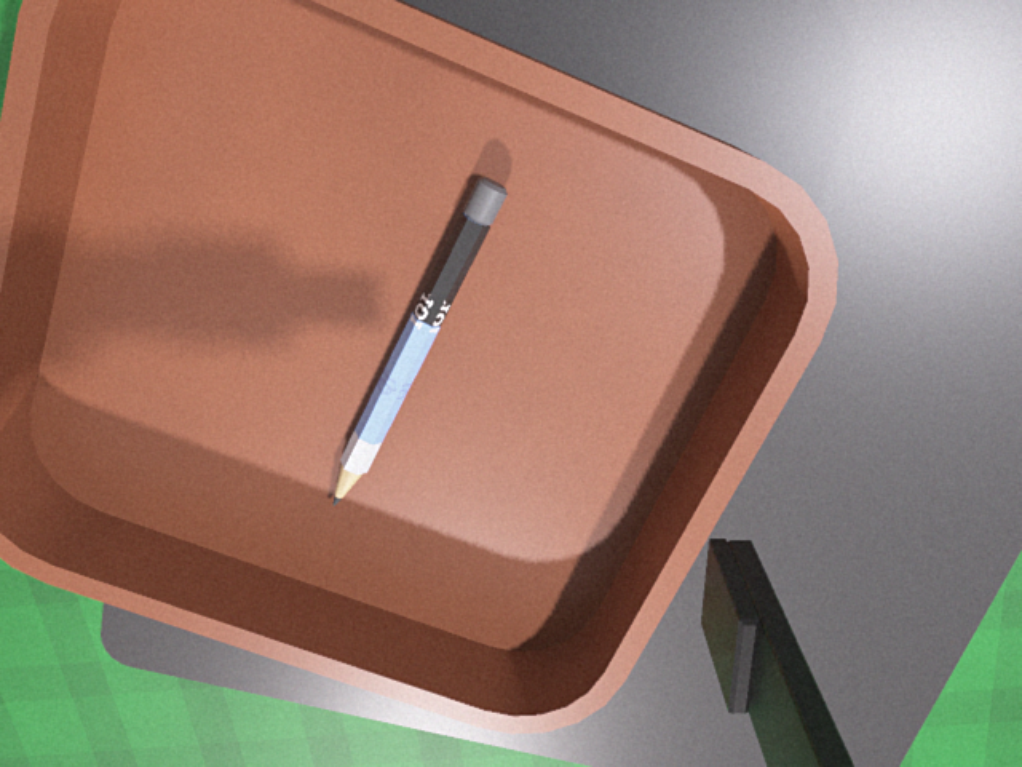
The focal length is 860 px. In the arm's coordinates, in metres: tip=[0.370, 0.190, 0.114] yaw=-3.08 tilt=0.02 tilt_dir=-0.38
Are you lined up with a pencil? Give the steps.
Pencil: pixel (420, 329)
Going straight down, the gripper lands at: (436, 321)
Gap right in the picture ~ -0.003 m
Gap up in the picture ~ -0.002 m
Picture right, in the arm's axes = (cos(yaw), sin(yaw)) = (cos(-3.08), sin(-3.08)) = (-0.998, -0.062)
Picture up, in the arm's axes = (-sin(yaw), cos(yaw)) = (0.062, -0.998)
Move = gap right * picture right + gap up * picture up = -0.003 * (-0.998, -0.062) + (-0.002) * (0.062, -0.998) = (0.003, 0.002) m
New position = tip + move = (0.370, 0.190) + (0.003, 0.002) = (0.373, 0.192) m
Length of the move = sqrt(0.003**2 + 0.002**2) = 0.004 m
Lined up (within 0.02 m)? 0.004 < 0.02, so yes
